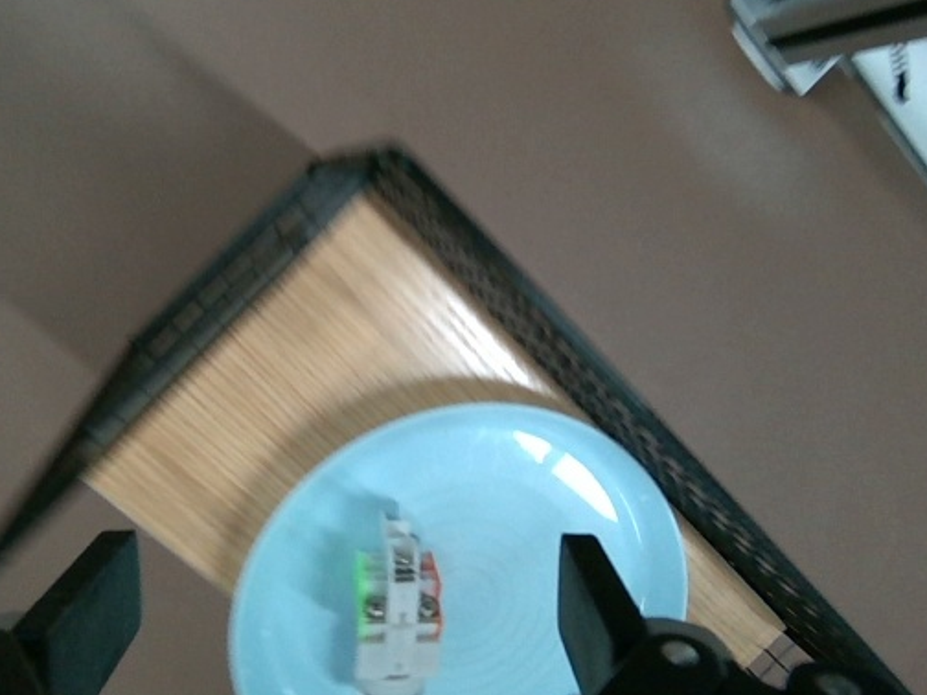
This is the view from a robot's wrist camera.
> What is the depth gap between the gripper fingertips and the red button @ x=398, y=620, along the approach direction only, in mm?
approx. 105 mm
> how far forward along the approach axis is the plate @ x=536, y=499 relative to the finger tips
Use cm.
approx. 11.9 cm
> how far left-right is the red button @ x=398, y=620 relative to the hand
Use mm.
right by 12 mm
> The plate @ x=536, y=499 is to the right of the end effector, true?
yes
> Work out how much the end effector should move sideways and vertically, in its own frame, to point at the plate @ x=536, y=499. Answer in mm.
right by 67 mm, down by 26 mm
